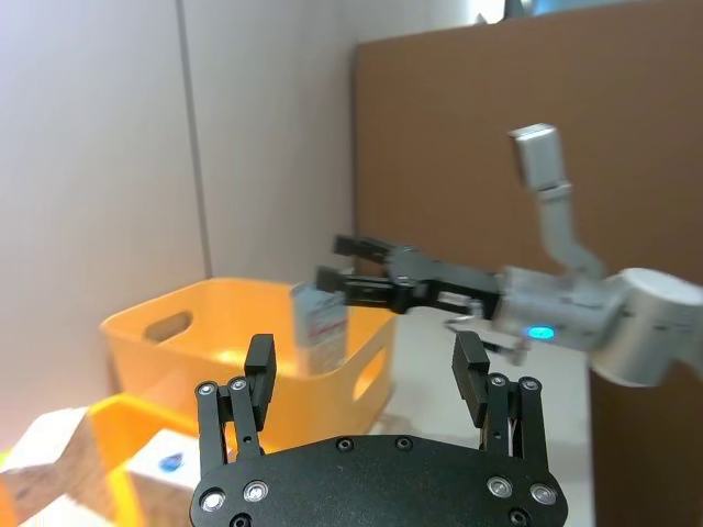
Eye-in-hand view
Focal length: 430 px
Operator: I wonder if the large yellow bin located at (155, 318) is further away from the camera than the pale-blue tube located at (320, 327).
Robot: Yes
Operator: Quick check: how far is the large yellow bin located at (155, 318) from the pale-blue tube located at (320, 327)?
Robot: Roughly 24.6 centimetres
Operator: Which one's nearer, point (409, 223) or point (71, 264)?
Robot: Point (71, 264)
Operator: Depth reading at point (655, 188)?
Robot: Roughly 68.8 centimetres
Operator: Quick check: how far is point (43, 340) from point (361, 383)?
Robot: Roughly 33.4 centimetres
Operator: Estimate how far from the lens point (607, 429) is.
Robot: Roughly 80.1 centimetres
